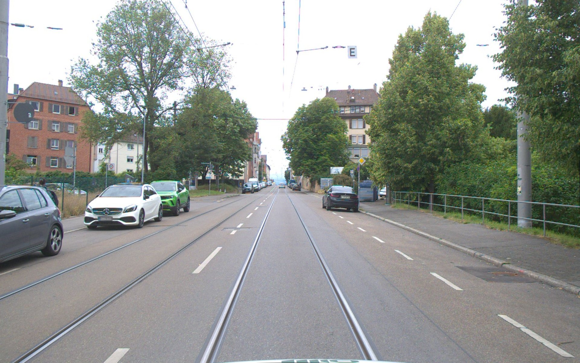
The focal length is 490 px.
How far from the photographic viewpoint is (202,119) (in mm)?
49480

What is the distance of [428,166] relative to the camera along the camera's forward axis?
2488 centimetres

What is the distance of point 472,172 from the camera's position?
2273 centimetres

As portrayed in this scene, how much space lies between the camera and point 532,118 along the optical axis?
12585 millimetres

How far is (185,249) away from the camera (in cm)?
1145

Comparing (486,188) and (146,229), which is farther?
(486,188)

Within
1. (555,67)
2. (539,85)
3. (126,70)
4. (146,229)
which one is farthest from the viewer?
(126,70)

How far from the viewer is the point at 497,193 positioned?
19.4 meters

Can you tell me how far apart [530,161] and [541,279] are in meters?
8.02

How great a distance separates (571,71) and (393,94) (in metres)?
17.6

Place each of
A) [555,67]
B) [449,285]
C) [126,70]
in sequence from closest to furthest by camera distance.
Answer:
1. [449,285]
2. [555,67]
3. [126,70]

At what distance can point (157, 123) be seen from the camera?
56085 mm

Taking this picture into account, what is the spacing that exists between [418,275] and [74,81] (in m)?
50.7

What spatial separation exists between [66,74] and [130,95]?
7.67m

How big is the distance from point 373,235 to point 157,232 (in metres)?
6.58

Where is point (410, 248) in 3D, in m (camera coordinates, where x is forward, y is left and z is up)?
(12.31, -2.92, -1.67)

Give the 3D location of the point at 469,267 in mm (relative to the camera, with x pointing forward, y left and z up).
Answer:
(9753, -3500, -1699)

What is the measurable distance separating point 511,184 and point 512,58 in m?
8.64

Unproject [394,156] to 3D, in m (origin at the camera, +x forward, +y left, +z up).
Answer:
(26.85, -5.47, 1.14)

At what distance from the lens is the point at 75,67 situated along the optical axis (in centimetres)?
5119

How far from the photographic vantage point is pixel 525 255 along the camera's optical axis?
34.8 ft

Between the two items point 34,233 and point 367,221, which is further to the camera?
point 367,221

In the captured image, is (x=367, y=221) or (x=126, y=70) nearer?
(x=367, y=221)
